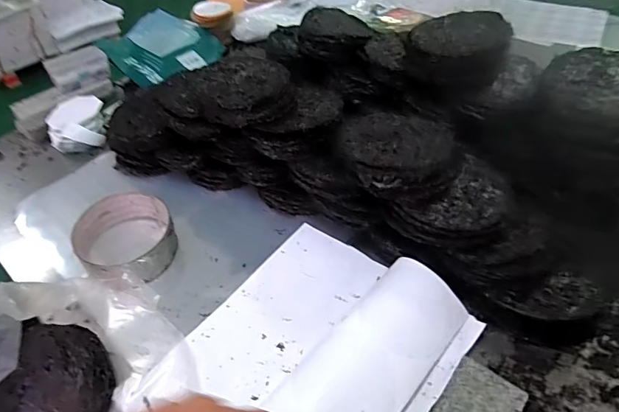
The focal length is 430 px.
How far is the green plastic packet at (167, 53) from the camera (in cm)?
152.1
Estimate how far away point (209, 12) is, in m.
1.55
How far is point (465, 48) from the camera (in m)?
0.94
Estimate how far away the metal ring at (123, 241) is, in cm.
93.7
